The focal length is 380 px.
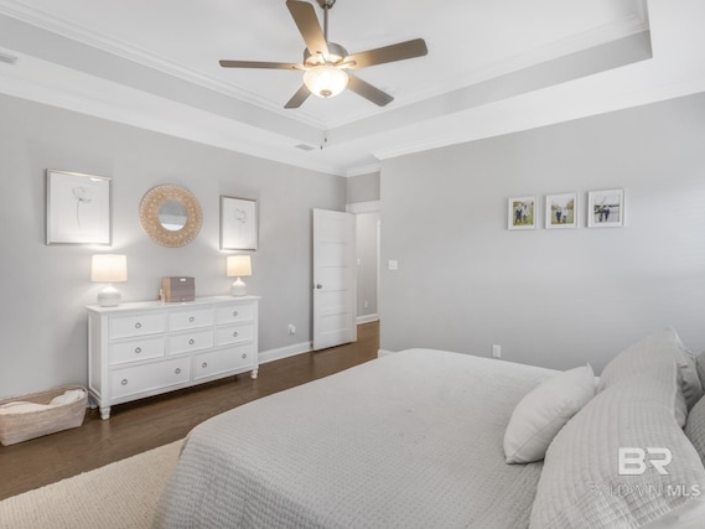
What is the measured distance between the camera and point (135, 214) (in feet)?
11.5

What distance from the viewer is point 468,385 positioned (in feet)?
6.39

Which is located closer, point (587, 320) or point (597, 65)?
point (597, 65)

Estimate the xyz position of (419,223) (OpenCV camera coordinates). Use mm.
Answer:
(753, -463, 4327)

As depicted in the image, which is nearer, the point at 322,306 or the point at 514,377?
the point at 514,377

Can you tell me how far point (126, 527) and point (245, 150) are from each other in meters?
3.64

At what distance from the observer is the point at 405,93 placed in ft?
11.7

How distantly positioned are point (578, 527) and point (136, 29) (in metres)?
3.40

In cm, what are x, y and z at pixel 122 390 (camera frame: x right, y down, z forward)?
(-188, 103, 308)

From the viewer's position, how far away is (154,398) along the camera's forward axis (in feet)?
11.3

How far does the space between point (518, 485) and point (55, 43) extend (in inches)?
141

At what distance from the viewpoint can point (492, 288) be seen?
3802 millimetres

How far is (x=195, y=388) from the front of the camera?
12.1 ft

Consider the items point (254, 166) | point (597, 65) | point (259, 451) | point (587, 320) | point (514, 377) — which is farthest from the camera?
point (254, 166)

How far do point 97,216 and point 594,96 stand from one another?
4230 mm

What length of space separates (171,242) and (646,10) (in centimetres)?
406

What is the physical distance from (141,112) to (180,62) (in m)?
0.68

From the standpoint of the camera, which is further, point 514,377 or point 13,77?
point 13,77

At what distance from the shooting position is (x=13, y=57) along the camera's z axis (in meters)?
2.49

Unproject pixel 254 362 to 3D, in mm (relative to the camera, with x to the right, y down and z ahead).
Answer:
(-1035, 1031, 4005)

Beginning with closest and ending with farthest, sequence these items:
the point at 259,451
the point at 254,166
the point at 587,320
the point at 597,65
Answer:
the point at 259,451
the point at 597,65
the point at 587,320
the point at 254,166

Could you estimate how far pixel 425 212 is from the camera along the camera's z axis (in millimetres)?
4274

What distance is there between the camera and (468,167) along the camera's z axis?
3954mm
